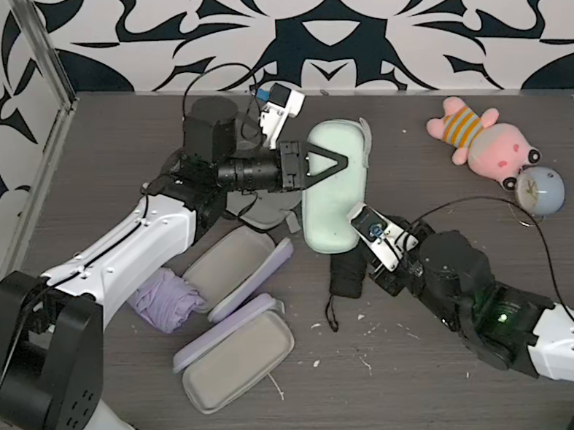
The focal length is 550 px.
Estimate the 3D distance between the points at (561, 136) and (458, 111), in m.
0.282
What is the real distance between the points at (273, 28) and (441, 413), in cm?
77.0
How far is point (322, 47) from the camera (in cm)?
117.4
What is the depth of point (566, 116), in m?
1.236
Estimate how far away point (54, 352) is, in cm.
44.3
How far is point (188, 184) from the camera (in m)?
0.656
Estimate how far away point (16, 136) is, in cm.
109.9
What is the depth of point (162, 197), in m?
0.624
